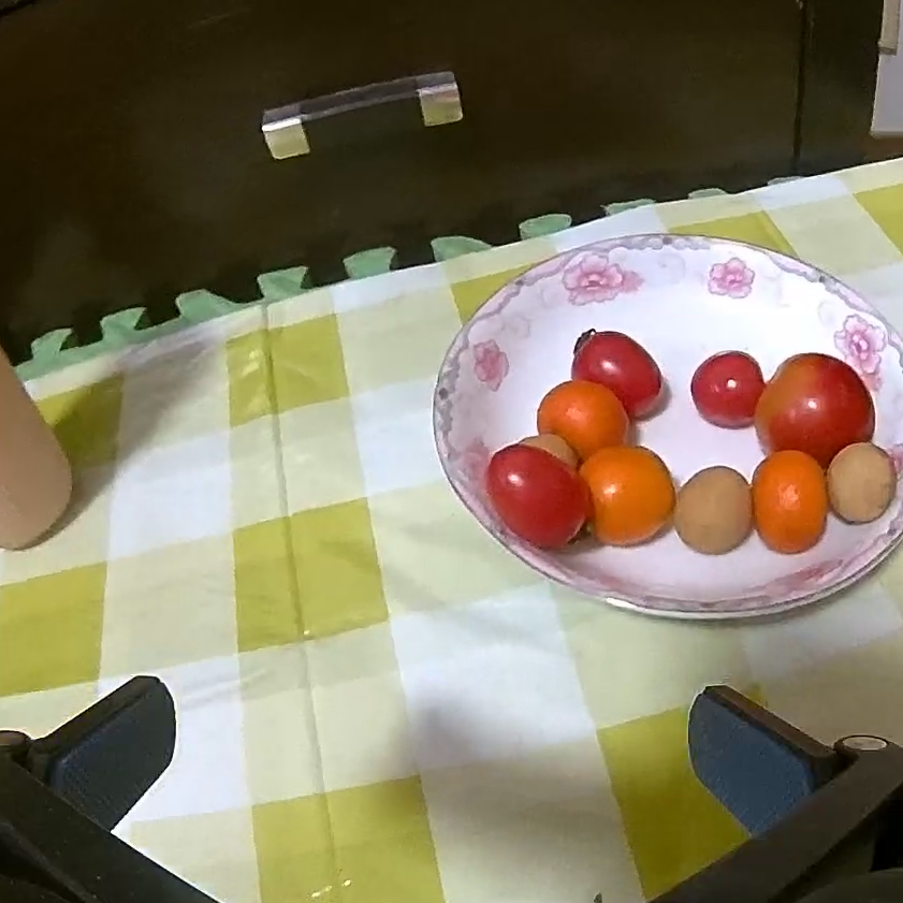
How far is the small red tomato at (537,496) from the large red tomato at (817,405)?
approximately 0.103 m
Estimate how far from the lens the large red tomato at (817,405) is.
approximately 0.249 m
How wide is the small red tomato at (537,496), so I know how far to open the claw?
approximately 0.035 m
